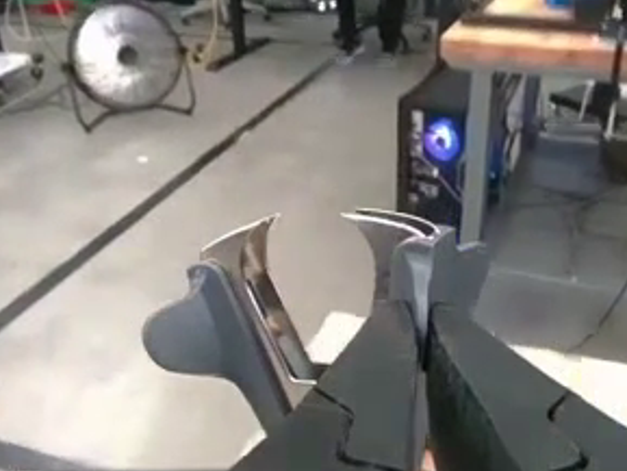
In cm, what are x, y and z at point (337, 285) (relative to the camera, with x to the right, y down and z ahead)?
(8.0, 15.8, 226.3)

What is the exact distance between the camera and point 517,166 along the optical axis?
235.1 cm

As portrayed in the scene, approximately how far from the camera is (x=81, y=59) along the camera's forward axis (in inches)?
136.92

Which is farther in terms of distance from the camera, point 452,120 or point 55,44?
point 55,44

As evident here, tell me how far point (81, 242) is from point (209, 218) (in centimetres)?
46.5

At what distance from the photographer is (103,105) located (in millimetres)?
3816

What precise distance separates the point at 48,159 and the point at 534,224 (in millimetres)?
2262

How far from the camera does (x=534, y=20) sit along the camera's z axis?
162.9 cm

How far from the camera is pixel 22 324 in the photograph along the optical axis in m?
2.15

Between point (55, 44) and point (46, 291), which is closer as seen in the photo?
point (46, 291)

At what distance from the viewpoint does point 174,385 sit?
1881 millimetres

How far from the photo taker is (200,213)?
2738 mm

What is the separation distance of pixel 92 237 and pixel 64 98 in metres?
1.71

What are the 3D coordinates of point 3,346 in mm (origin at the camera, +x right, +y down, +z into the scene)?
(-880, 314, 2070)

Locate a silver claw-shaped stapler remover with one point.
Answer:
(248, 285)

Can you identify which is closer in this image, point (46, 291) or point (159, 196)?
point (46, 291)

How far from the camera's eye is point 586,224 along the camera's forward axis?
200.2 cm

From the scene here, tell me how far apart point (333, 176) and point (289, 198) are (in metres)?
0.27
